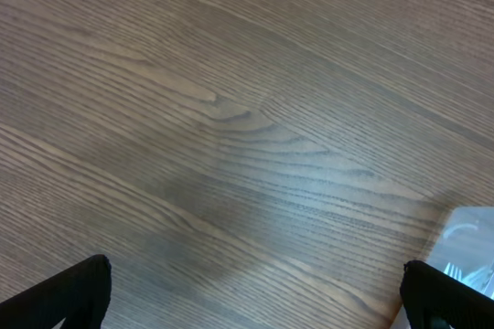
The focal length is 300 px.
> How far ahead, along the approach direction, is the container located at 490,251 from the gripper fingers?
about 113 mm
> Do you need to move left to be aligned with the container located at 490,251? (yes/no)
no
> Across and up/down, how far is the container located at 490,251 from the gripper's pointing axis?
right: 189 mm; down: 96 mm
